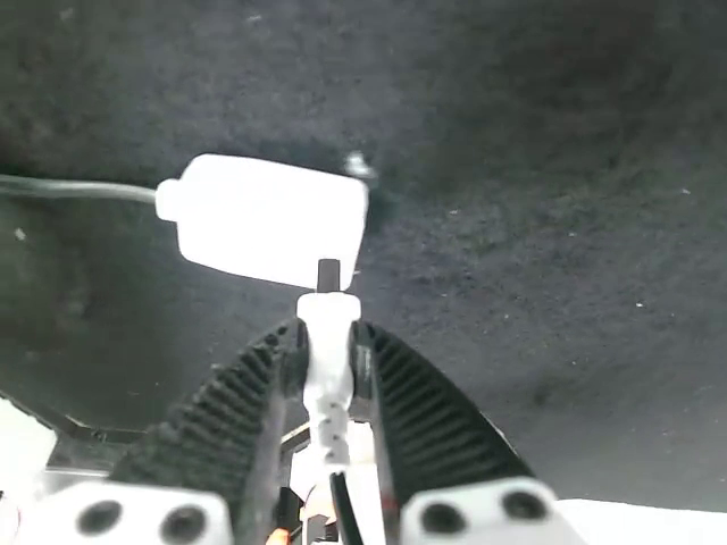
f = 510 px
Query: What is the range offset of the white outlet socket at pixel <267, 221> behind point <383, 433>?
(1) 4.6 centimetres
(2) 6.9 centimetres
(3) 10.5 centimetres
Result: 1
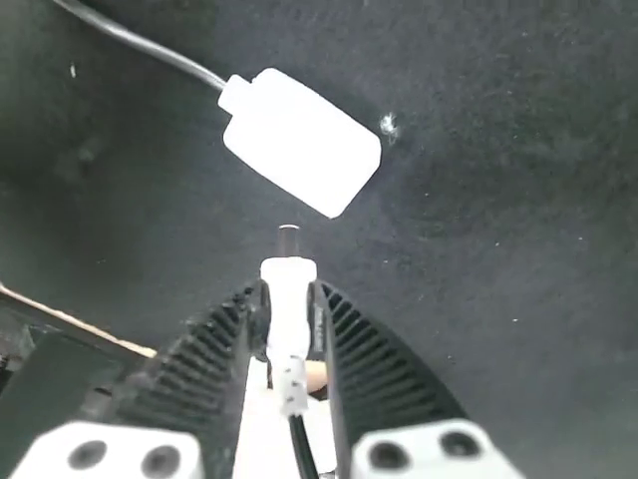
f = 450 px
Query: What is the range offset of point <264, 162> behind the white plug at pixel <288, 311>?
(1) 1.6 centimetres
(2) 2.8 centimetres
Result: 2
